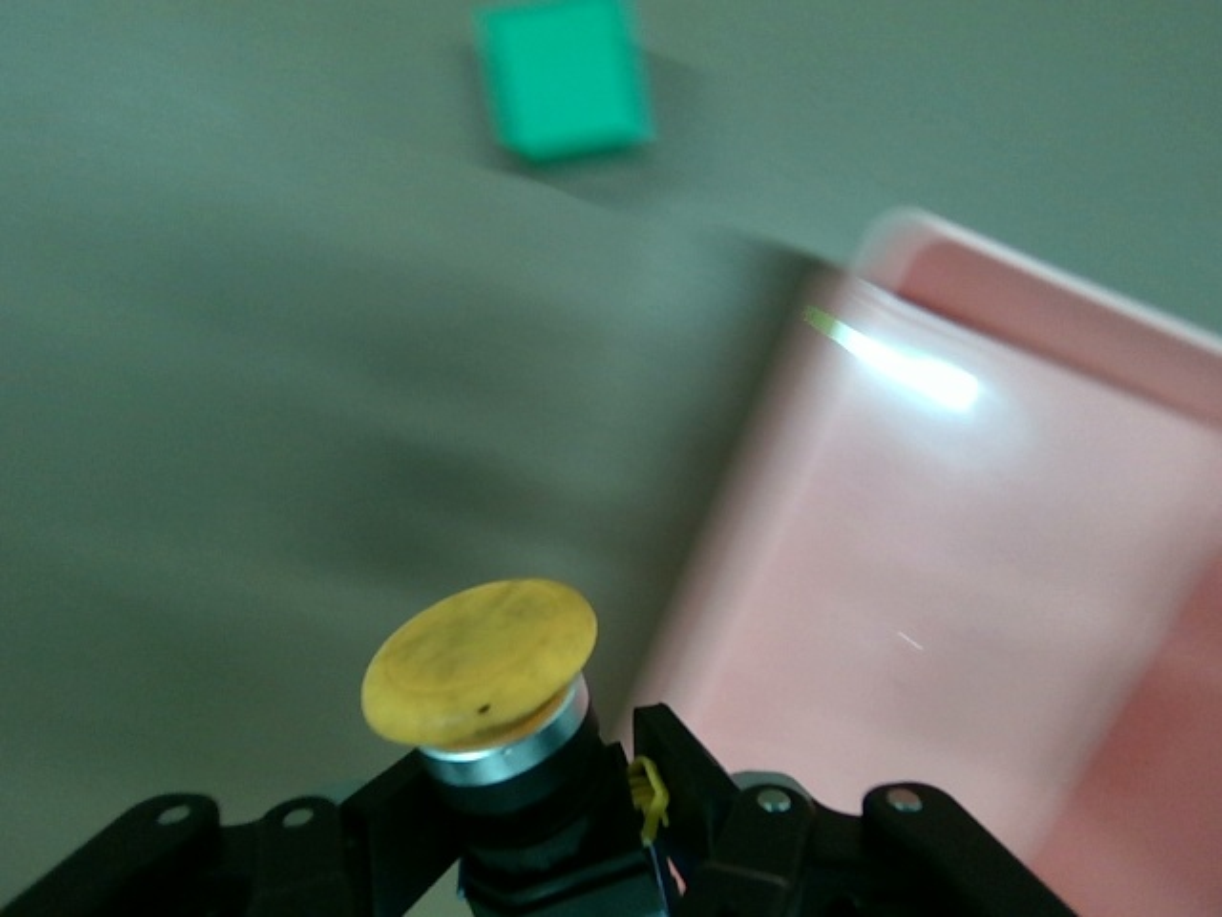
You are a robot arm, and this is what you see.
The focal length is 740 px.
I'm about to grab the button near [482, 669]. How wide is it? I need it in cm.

4.0

